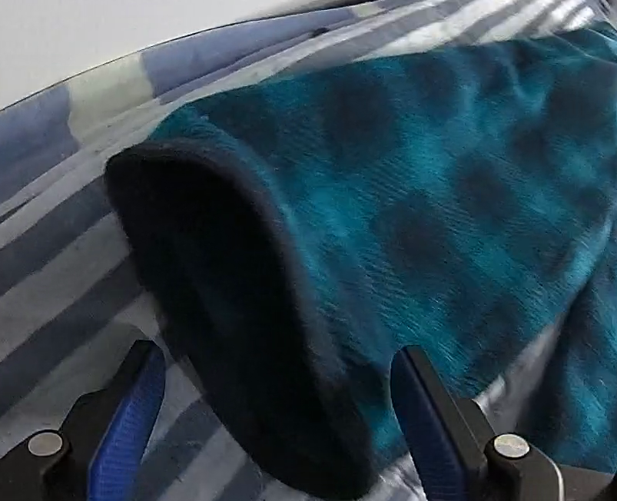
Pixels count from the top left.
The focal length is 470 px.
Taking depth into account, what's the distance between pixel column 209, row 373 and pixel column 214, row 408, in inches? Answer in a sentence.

Between pixel column 209, row 373 and pixel column 214, row 408, the distance is 0.4in.

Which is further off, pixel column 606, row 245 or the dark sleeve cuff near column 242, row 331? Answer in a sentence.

Between pixel column 606, row 245 and the dark sleeve cuff near column 242, row 331, the greater distance from the camera belongs to pixel column 606, row 245.

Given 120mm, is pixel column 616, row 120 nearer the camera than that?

no

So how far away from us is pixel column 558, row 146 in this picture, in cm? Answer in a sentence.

Relative to the camera, pixel column 558, row 146 sits at a depth of 21.6cm.

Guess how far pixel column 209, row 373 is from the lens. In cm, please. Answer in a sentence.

The range from the camera to pixel column 209, row 373 is 12.2cm.

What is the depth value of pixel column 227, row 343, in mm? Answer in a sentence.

Pixel column 227, row 343 lies at roughly 121mm from the camera.

